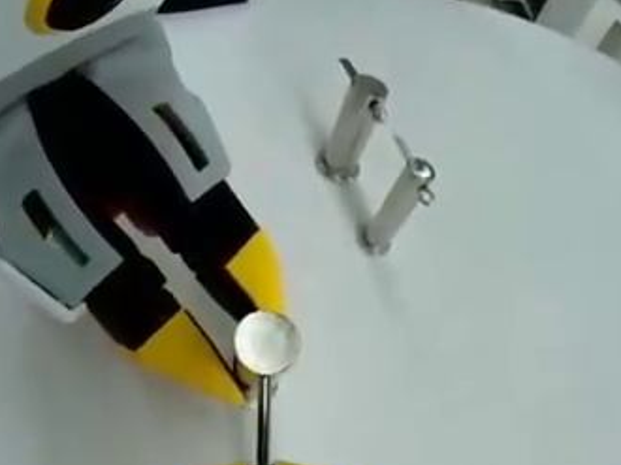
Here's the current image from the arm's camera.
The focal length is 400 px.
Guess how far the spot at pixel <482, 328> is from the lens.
20.7 centimetres.
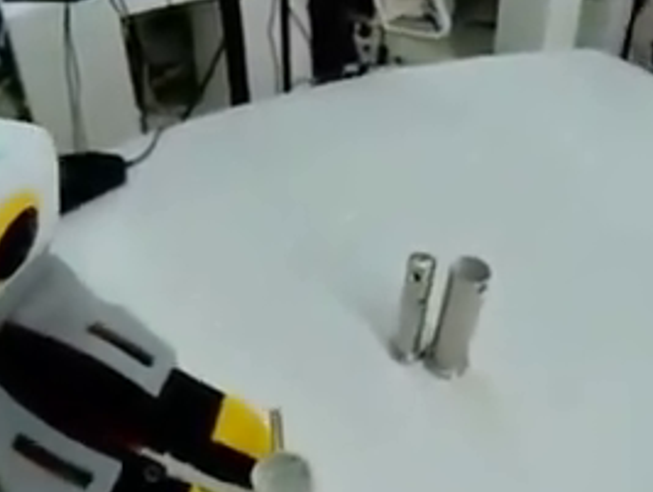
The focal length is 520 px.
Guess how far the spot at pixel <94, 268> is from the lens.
32.8 centimetres.
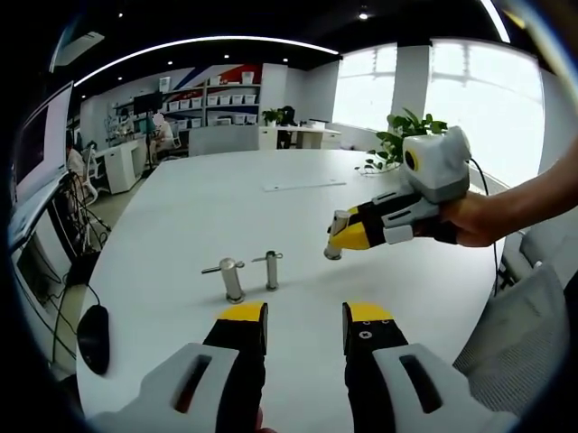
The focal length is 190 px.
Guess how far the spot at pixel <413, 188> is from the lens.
21.4 centimetres.
